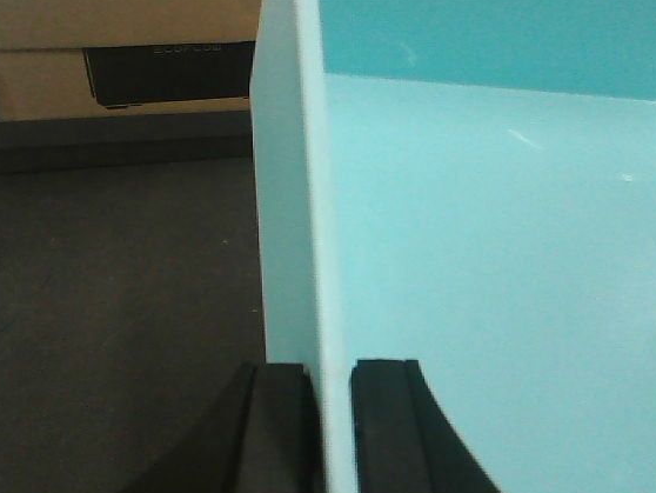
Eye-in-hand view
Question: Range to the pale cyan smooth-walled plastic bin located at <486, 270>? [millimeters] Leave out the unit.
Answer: 221

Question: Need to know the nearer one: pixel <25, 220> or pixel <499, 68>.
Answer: pixel <499, 68>

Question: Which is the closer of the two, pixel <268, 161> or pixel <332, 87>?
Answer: pixel <268, 161>

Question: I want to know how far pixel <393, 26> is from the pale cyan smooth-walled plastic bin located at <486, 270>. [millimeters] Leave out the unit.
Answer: 98

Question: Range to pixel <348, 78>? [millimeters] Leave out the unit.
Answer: 235

